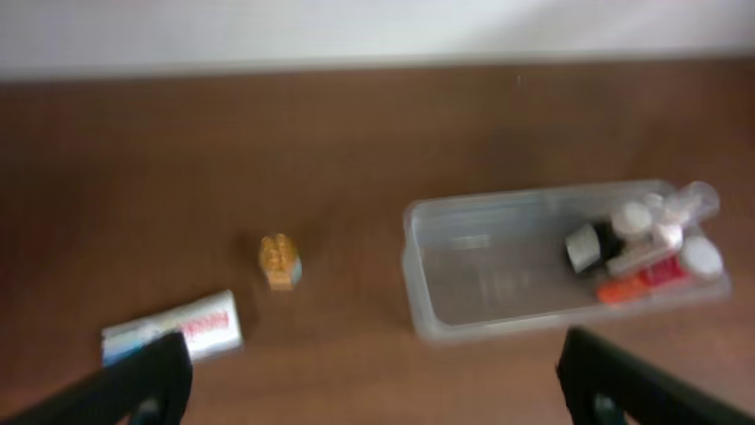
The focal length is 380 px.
For the container at pixel (493, 285), what's the left/right correction for the gripper?
Answer:
For the container at pixel (493, 285): 13.7 cm right.
Please tell me the depth of the container at pixel (493, 285) as seen from the camera.
Answer:
Close to 45.6 cm.
